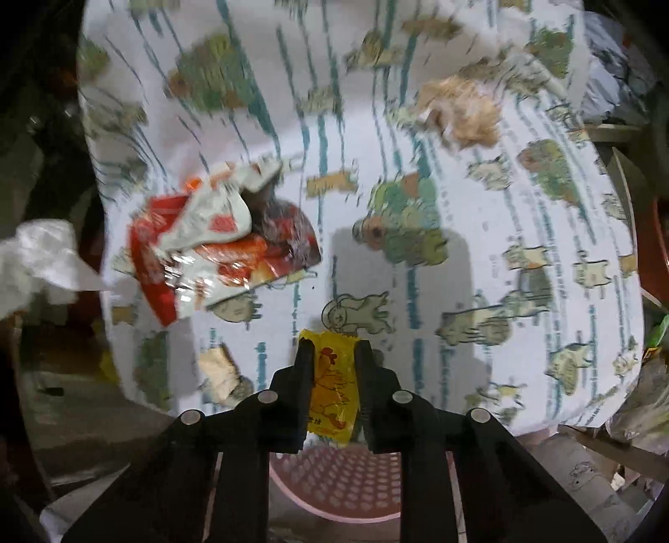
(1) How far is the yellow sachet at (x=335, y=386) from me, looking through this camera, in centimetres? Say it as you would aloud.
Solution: Twelve centimetres.
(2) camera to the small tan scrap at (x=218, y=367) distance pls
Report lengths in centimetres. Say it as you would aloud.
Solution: Seventeen centimetres.
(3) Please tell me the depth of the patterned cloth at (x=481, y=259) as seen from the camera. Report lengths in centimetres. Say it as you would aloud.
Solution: Fifteen centimetres.
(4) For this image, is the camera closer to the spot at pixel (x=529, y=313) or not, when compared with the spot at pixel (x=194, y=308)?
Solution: Yes.
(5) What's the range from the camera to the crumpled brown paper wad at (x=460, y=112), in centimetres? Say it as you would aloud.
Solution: Seventeen centimetres.
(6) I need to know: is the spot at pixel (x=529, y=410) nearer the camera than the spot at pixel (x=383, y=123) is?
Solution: Yes.
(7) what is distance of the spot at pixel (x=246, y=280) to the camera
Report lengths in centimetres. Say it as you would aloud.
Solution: Eighteen centimetres.
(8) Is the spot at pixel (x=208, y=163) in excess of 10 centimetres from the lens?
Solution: Yes.
